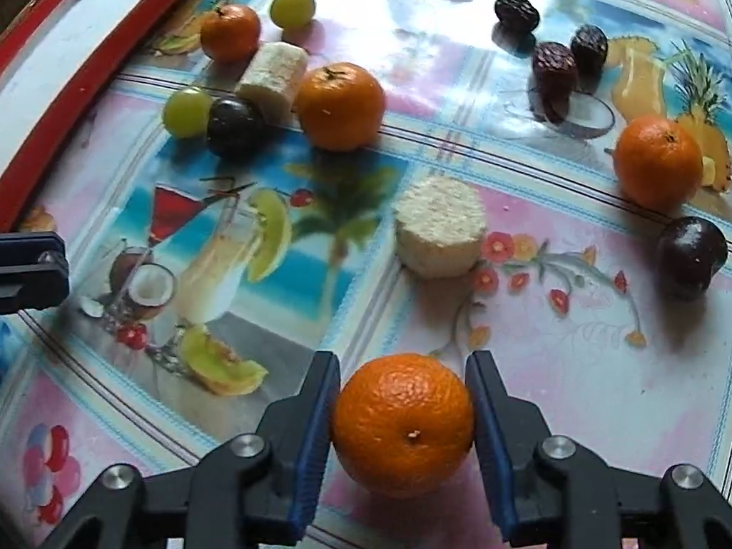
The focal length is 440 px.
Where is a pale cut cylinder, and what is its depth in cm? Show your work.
Position in the image: (438, 215)
Endpoints: (437, 176), (444, 277)
Apparent span = √((444 - 437)² + (277 - 176)²) = 101 px
Actual span ≈ 3.4 cm
Depth = focal length × actual span / apparent span = 440 × 3.4 / 101 = 14.8 cm
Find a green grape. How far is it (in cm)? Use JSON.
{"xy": [291, 8], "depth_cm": 19.8}
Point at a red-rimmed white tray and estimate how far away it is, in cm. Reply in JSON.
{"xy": [81, 28], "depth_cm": 25.9}
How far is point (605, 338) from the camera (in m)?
0.136
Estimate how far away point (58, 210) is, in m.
0.184
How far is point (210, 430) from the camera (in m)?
0.133
